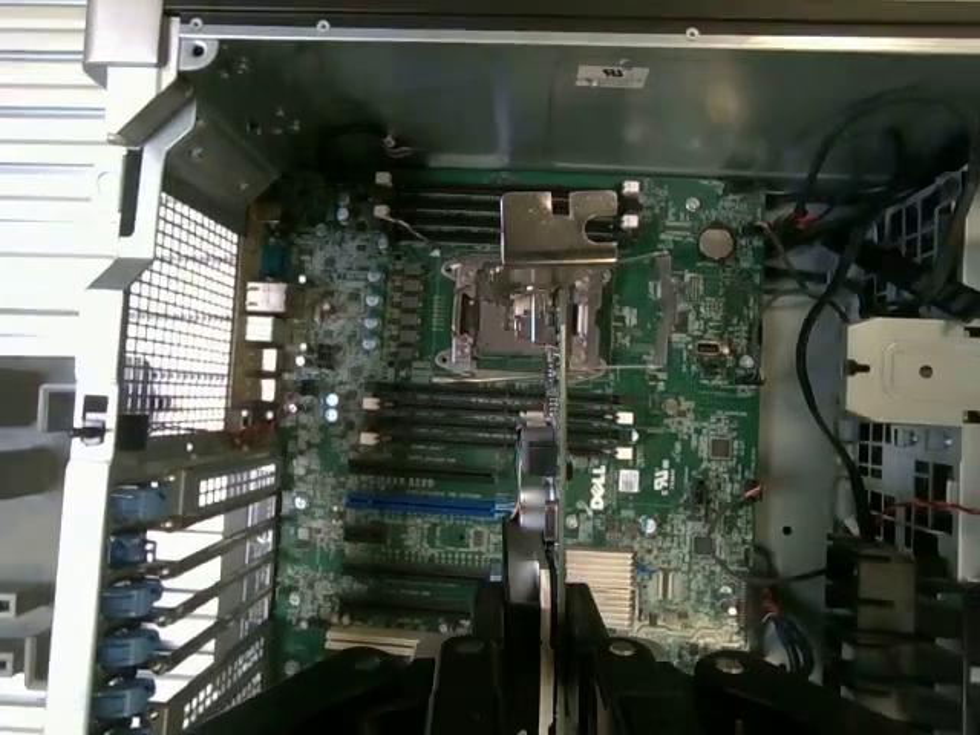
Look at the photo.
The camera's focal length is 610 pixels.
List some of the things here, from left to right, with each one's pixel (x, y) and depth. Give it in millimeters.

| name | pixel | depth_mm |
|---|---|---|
| green motherboard | [406, 400] | 364 |
| black cable | [746, 576] | 350 |
| black cable | [795, 662] | 339 |
| black cable | [797, 637] | 343 |
| black cable | [864, 518] | 332 |

